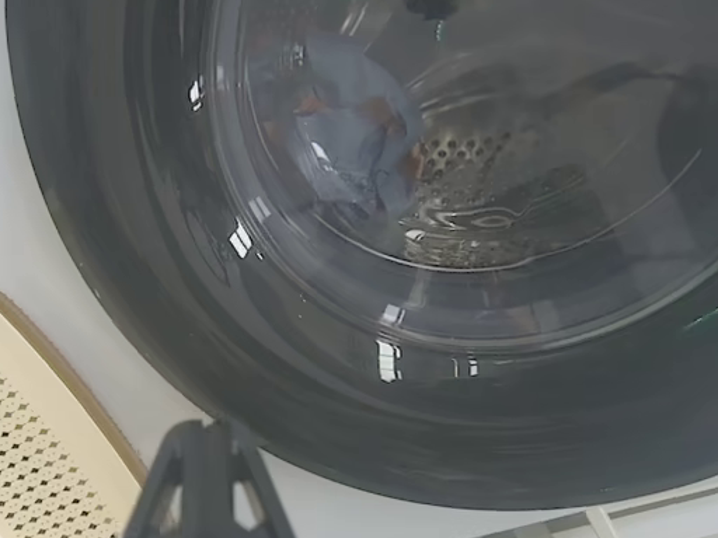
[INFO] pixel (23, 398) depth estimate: 17 inches
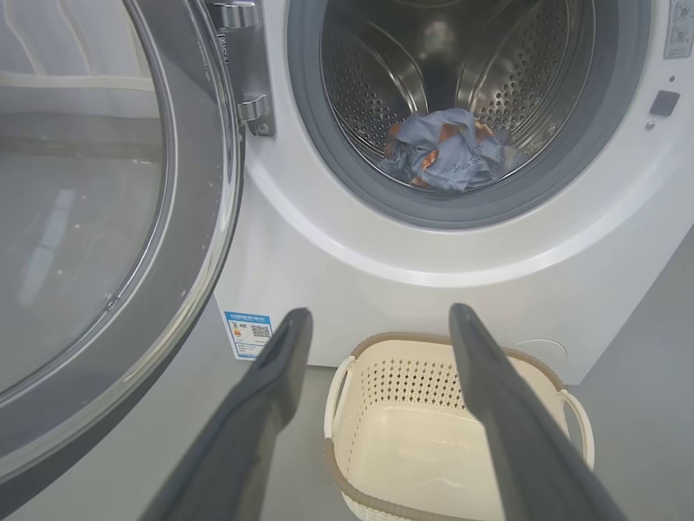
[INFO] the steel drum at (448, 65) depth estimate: 22 inches
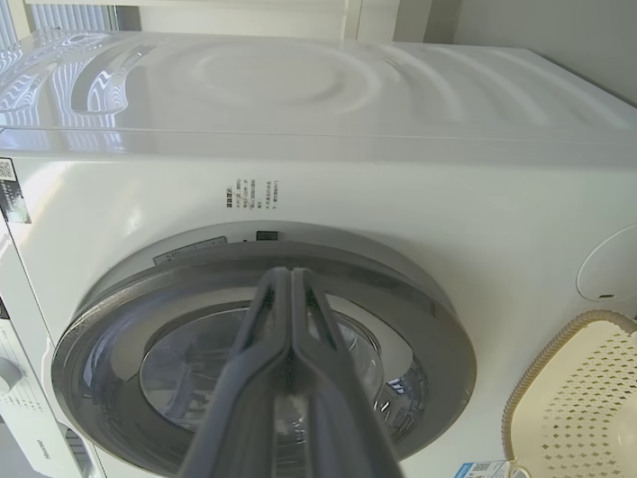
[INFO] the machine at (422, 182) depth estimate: 15 inches
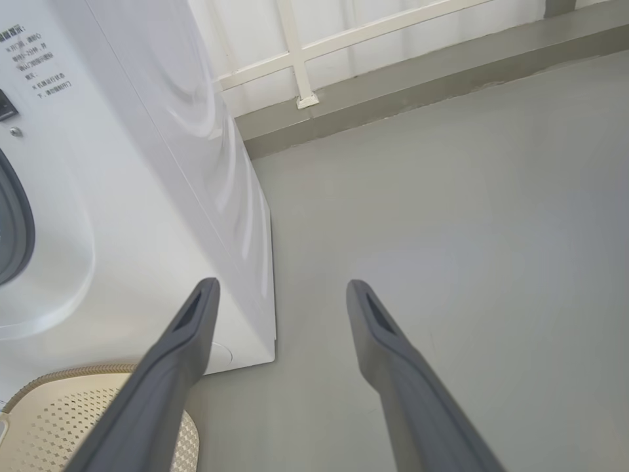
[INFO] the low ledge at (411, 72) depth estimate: 37 inches
